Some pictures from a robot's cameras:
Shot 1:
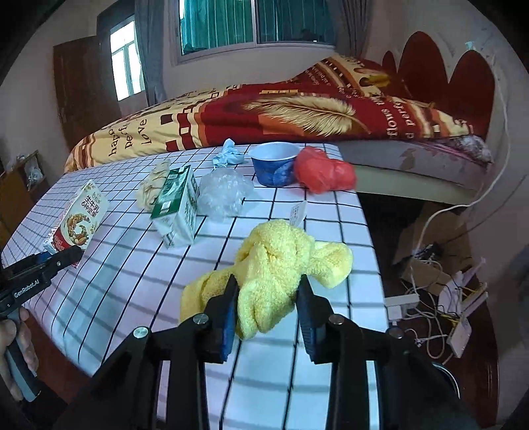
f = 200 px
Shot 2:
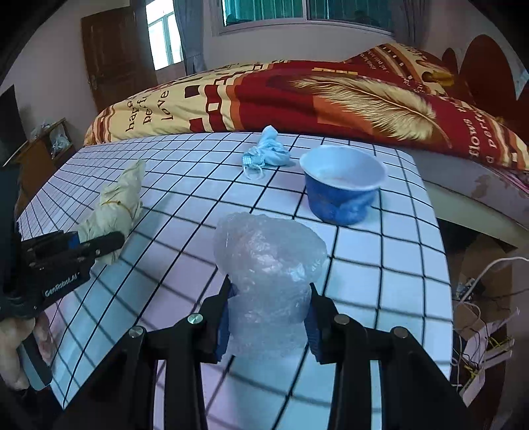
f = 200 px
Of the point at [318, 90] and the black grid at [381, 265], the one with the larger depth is the point at [318, 90].
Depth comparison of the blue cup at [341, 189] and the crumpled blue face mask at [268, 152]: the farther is the crumpled blue face mask.
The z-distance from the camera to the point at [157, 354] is 6.0 cm.
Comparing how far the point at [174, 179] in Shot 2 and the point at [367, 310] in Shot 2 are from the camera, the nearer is the point at [367, 310] in Shot 2.
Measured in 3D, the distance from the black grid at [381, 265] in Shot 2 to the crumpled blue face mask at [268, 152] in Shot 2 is 19.4 cm.
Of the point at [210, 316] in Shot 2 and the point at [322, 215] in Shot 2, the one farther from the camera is the point at [322, 215] in Shot 2.
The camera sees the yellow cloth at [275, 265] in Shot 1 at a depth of 9.9 cm.
